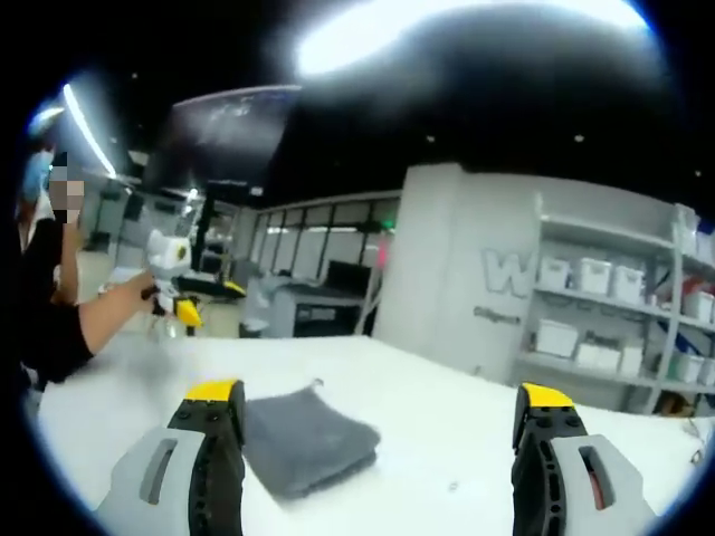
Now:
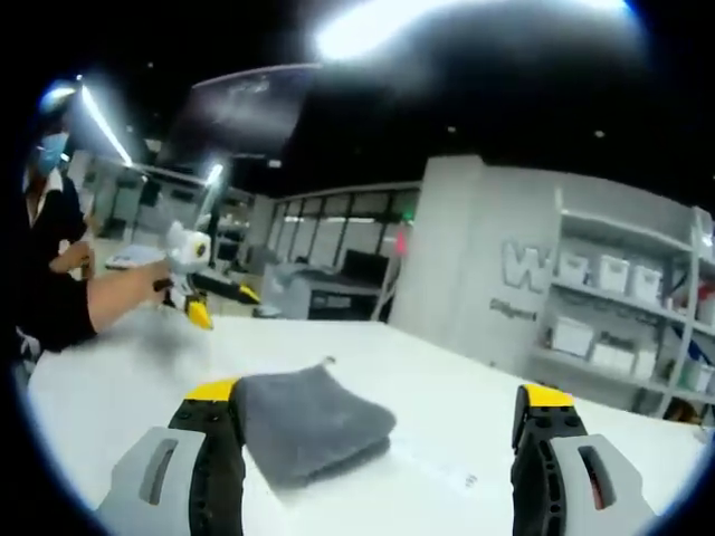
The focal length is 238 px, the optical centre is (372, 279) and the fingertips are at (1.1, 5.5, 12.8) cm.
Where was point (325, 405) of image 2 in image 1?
[316, 426]
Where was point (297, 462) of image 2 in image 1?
[295, 477]
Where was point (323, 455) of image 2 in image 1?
[317, 468]
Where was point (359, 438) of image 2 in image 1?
[349, 453]
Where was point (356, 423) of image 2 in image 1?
[346, 440]
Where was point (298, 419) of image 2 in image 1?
[292, 439]
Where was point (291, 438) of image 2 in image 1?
[287, 455]
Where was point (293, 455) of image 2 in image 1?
[291, 470]
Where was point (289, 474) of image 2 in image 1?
[288, 488]
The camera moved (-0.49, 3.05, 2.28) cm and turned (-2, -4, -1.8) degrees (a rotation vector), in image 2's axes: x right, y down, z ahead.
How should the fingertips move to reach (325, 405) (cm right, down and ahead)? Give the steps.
Match in image 1: (316, 426)
Lens distortion: too large to triangulate
Depth ≈ 26.6 cm
Right of the camera ≈ -5.9 cm
Down from the camera ≈ 16.0 cm
Offset = (right, down, depth) - fingertips = (-5.9, 16.0, 26.6) - (1.1, 5.5, 12.8) = (-7.0, 10.5, 13.8) cm
Between the fingers? no
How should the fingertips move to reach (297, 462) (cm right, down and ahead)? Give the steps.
Match in image 1: (295, 477)
Lens distortion: too large to triangulate
Depth ≈ 17.7 cm
Right of the camera ≈ -7.5 cm
Down from the camera ≈ 18.5 cm
Offset = (right, down, depth) - fingertips = (-7.5, 18.5, 17.7) - (1.1, 5.5, 12.8) = (-8.6, 13.0, 4.9) cm
Between the fingers? no
